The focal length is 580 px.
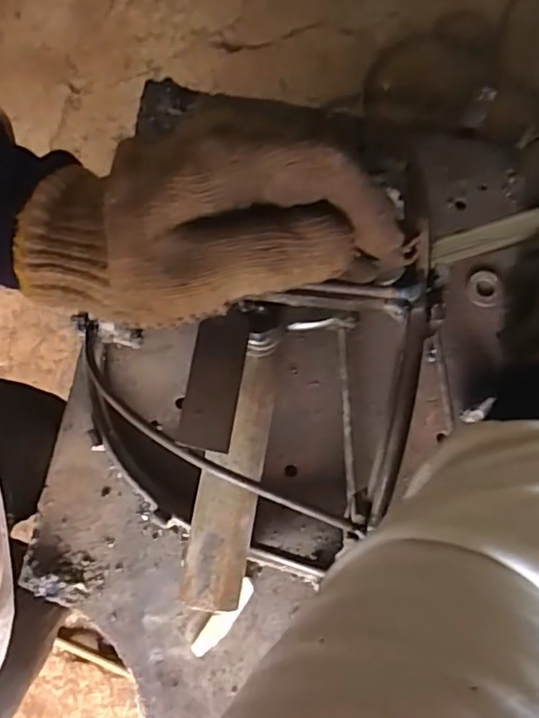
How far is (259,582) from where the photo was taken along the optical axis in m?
0.34

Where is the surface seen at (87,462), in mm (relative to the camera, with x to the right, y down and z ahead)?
(-110, 63, 355)

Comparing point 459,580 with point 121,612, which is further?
point 121,612

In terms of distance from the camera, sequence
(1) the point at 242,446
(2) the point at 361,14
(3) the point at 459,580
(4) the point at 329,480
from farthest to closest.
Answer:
(2) the point at 361,14 → (4) the point at 329,480 → (1) the point at 242,446 → (3) the point at 459,580

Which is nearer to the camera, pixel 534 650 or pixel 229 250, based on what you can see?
pixel 534 650

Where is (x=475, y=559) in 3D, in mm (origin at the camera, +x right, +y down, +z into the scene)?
(70, 68, 194)

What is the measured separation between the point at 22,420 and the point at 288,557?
0.42 metres

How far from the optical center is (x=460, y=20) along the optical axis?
1.35 metres

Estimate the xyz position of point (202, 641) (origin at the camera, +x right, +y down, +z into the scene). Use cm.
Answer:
(-3.8, 16.0, 32.6)

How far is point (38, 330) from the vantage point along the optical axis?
124.5cm

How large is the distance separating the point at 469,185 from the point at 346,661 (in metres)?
0.33

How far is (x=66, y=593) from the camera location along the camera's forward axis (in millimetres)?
333

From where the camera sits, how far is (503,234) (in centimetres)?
29.3

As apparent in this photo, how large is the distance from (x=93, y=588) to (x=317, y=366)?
0.19 m

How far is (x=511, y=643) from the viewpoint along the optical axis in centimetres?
17.2

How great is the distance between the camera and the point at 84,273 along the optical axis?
23.4 cm

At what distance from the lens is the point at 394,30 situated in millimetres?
1345

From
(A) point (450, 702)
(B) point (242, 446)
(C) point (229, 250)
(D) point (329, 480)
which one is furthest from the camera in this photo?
(D) point (329, 480)

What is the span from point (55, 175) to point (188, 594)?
0.21m

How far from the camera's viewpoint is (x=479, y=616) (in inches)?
7.07

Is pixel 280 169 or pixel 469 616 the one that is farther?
pixel 280 169

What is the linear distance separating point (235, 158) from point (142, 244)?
0.05 meters
